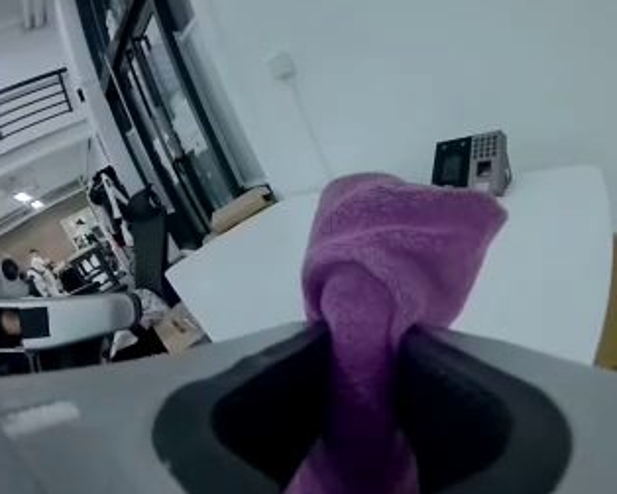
Order the spot at (158, 44) and the spot at (584, 101) by distance to the camera: which is closest? Reply in plain English. Answer: Of the spot at (158, 44) and the spot at (584, 101), the one in front from the camera's view is the spot at (584, 101).
Order the spot at (164, 227) and the spot at (181, 386) by distance to the camera: which is closest? Reply in plain English. Answer: Of the spot at (164, 227) and the spot at (181, 386), the one in front from the camera's view is the spot at (181, 386).
I'm wondering how far the spot at (164, 227) is from the spot at (340, 445). In metres, please. Reply in plain English. Answer: The segment joining the spot at (340, 445) and the spot at (164, 227) has a length of 1.651 meters.
Along the viewing direction, how far away is the spot at (329, 447), in metres? Reply in plain English. Answer: From the viewpoint of this photo, the spot at (329, 447) is 0.109 meters away.
Along the viewing direction, how far away is the spot at (378, 317), in metres? Reply in plain English. Answer: The range from the camera to the spot at (378, 317) is 0.100 meters.
does the spot at (340, 445) exceed 0.16 meters in distance from the camera
Reply YES or NO. Answer: NO
The spot at (329, 447) and the spot at (181, 386): distance, in metres? Reply in plain English. Answer: The estimated distance from the spot at (181, 386) to the spot at (329, 447) is 0.069 meters.
